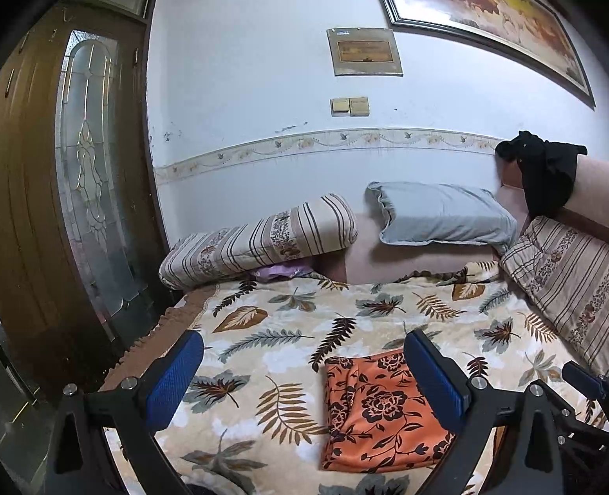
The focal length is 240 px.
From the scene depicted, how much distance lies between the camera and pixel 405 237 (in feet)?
2.51

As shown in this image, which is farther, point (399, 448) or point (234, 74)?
point (234, 74)

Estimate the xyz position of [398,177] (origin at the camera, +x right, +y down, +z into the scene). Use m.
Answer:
(0.437, -0.328, 1.032)

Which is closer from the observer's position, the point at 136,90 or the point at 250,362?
the point at 250,362

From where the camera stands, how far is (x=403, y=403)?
321 mm

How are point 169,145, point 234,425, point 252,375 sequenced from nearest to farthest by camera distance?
point 234,425 → point 252,375 → point 169,145

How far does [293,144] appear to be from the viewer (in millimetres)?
1053

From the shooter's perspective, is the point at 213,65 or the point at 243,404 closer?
the point at 243,404

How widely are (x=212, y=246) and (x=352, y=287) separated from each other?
0.52 metres

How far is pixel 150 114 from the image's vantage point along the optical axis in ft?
3.20

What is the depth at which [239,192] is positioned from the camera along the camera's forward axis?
115.7 cm

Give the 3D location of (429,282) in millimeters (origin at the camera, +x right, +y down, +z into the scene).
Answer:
(447, 120, 775)

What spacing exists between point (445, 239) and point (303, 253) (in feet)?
1.66

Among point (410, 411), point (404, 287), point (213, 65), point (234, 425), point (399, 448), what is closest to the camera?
point (399, 448)

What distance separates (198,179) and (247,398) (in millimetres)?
1101

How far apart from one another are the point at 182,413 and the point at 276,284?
0.55 metres

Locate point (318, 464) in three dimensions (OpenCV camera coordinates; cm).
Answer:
(2.5, 34.6, 26.8)

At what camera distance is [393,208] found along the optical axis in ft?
2.57

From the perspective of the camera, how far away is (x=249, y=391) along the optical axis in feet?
1.43

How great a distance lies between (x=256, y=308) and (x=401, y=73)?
120.7 centimetres

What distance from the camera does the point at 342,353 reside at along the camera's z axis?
540 mm

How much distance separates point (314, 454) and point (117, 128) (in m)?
1.43

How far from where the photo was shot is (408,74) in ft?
2.82
